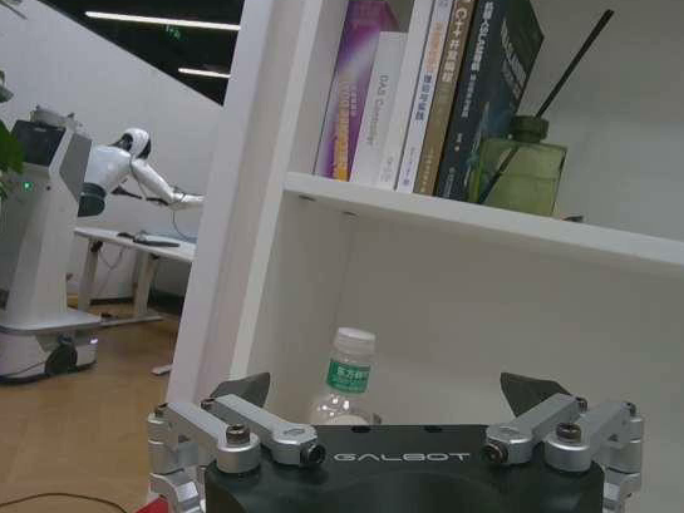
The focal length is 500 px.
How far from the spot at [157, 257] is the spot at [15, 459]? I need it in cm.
roughly 228 cm
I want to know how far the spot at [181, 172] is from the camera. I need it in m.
roughly 4.76 m
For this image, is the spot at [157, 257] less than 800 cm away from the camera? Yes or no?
yes
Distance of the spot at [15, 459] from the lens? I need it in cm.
roughly 181 cm
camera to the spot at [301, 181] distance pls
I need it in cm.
roughly 48 cm
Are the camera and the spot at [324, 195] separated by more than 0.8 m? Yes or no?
no
